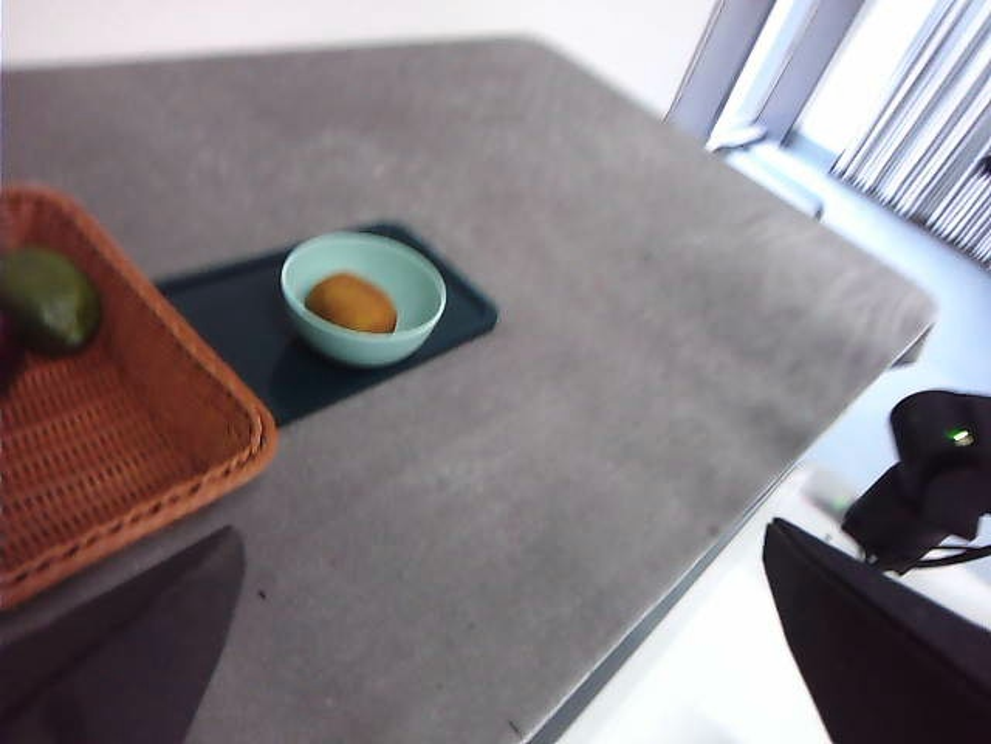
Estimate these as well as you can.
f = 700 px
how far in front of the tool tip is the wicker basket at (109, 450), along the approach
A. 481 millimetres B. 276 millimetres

B

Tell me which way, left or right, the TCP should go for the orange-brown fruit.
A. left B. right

A

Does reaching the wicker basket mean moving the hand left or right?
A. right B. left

B

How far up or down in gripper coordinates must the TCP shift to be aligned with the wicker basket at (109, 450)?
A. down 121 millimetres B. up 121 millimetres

A

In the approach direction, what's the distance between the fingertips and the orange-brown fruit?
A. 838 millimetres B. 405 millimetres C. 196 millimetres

B

